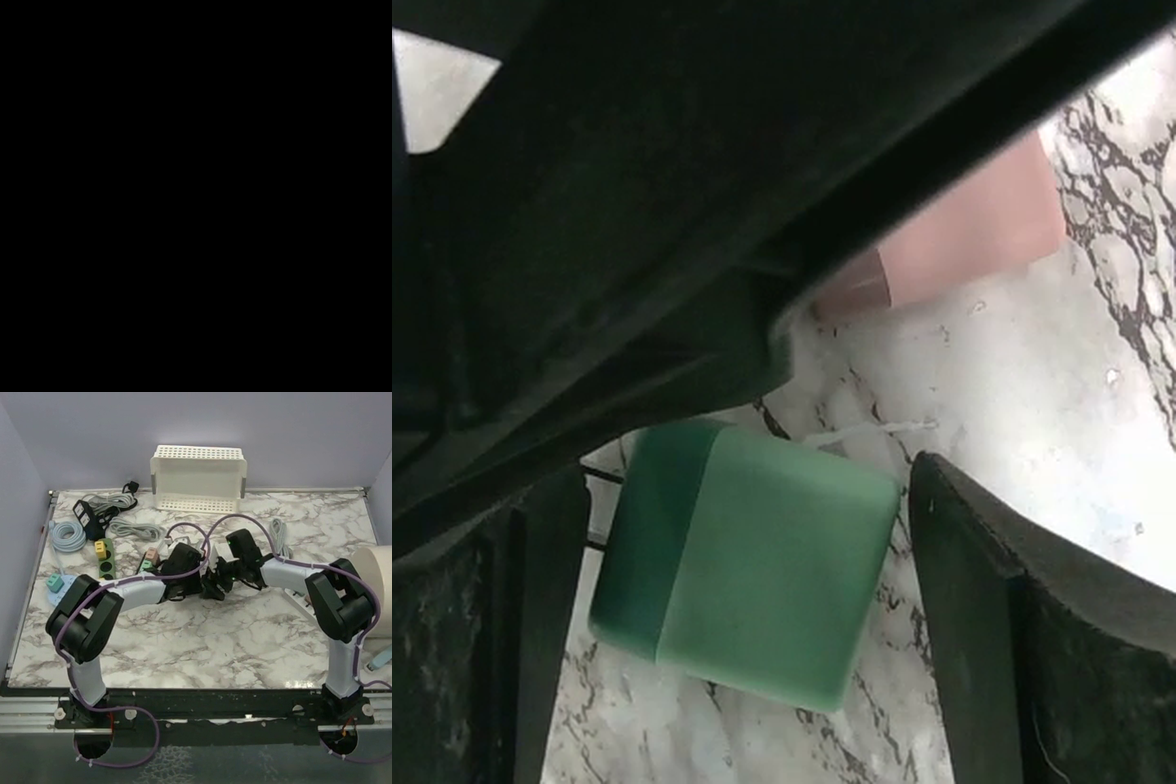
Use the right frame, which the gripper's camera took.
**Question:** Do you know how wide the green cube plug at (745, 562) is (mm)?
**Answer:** Roughly 45 mm

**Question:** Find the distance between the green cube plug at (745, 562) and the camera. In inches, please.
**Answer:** Roughly 5 in

